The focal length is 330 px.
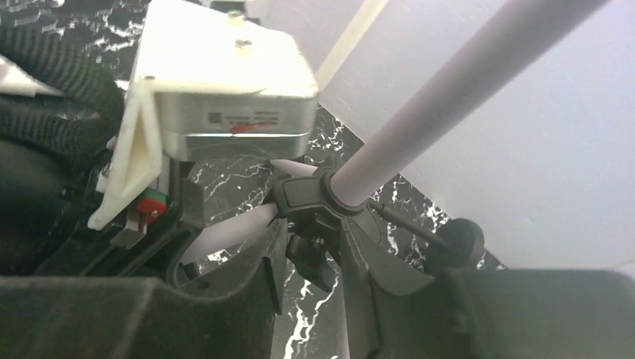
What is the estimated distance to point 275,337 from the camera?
35.3cm

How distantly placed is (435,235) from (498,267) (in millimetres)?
262

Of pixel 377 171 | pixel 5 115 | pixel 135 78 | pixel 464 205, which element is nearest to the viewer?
pixel 135 78

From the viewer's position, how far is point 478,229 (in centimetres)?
49.3

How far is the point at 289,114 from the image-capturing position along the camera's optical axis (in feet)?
0.288

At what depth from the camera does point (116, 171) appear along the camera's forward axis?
8.1cm

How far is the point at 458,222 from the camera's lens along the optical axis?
52.0 centimetres

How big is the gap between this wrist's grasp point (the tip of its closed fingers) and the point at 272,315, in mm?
49

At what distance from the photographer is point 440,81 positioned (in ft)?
0.367

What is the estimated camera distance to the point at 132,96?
6.9cm

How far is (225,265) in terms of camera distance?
0.295ft

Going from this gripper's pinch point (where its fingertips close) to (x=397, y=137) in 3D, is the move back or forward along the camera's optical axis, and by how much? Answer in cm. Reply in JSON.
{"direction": "back", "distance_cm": 2.3}

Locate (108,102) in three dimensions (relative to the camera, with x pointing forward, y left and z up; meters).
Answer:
(0.092, 0.060, 0.023)

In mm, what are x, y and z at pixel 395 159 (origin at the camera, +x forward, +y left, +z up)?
(132, -31, 9)

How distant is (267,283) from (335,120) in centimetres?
57.1

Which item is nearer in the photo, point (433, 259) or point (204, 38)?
point (204, 38)

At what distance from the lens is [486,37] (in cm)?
10.0

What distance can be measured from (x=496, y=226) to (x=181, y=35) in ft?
2.326

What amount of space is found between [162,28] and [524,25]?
9.9 cm

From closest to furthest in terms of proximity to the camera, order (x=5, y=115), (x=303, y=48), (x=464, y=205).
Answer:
(x=5, y=115) → (x=303, y=48) → (x=464, y=205)

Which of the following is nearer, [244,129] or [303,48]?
[244,129]

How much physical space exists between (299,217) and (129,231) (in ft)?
0.239

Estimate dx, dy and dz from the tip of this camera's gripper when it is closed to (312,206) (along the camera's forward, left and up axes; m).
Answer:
(0.000, -0.005, 0.007)

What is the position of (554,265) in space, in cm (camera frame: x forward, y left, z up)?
(65.1, -47.9, -16.9)

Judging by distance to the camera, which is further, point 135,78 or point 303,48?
point 303,48

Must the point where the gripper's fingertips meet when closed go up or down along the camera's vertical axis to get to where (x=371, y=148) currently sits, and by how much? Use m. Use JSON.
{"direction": "up", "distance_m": 0.032}

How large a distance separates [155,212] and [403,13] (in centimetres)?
52.8
